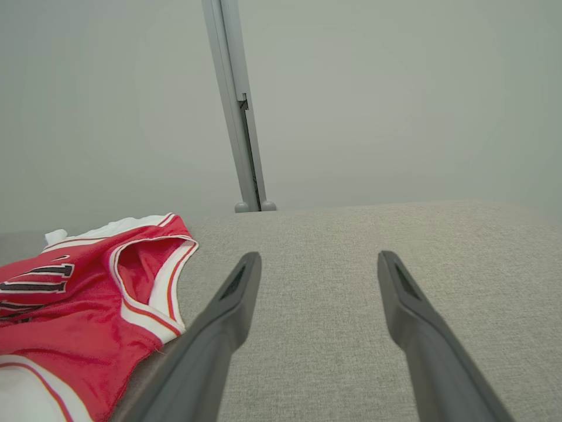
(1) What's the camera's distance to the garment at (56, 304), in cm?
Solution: 26.3 cm from the camera.
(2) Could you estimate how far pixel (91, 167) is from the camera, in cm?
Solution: 78.7 cm.
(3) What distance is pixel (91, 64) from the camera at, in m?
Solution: Estimated at 0.683 m.
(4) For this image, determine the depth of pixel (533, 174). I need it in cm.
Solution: Approximately 69.9 cm.
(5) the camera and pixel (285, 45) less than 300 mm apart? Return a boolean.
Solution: False
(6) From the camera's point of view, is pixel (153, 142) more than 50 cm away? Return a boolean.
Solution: True
